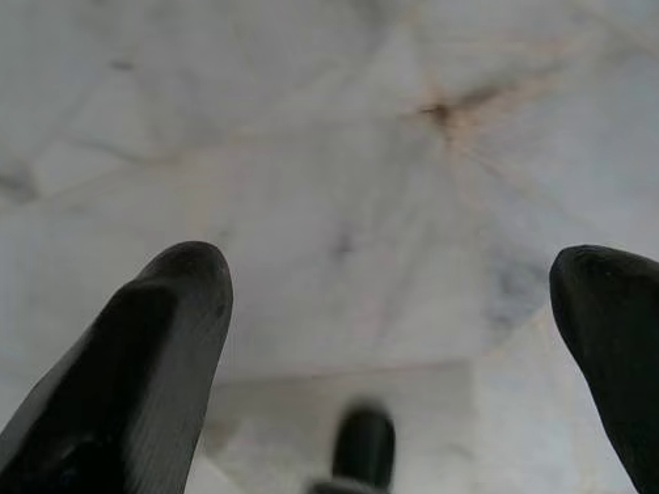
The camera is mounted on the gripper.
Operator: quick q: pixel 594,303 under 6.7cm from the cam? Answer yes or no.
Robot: no
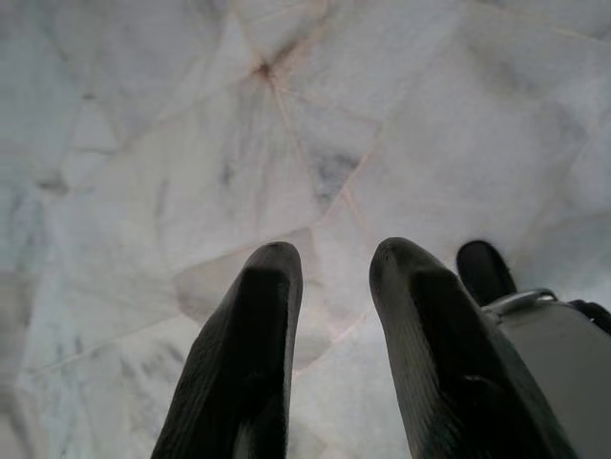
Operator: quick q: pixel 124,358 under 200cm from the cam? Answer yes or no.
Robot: yes
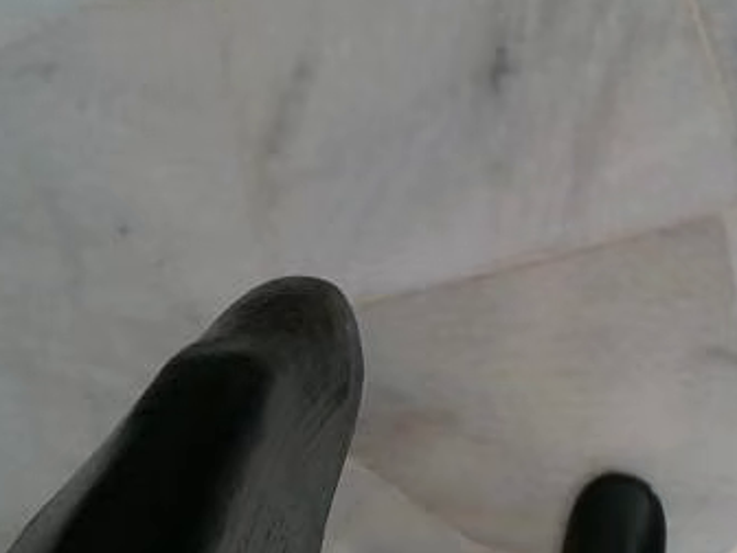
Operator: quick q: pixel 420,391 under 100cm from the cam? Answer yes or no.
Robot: yes
